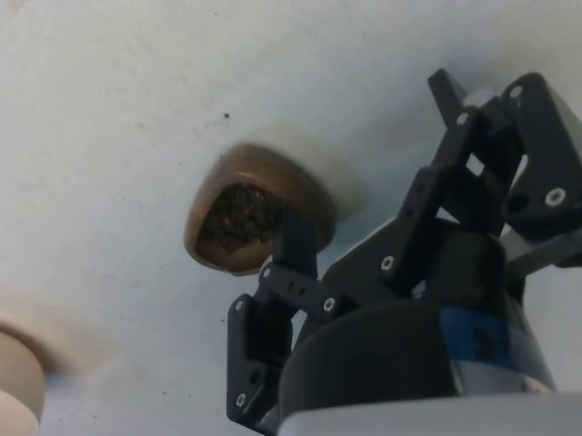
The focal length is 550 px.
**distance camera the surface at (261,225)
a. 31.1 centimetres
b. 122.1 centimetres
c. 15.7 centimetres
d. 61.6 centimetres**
a

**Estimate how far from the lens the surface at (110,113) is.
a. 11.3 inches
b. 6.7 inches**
a

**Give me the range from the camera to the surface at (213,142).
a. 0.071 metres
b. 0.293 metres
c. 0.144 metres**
b

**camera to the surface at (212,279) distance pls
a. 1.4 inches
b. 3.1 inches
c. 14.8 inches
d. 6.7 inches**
c

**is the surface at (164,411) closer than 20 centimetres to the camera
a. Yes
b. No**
b

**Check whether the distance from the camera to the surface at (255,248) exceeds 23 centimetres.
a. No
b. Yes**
b

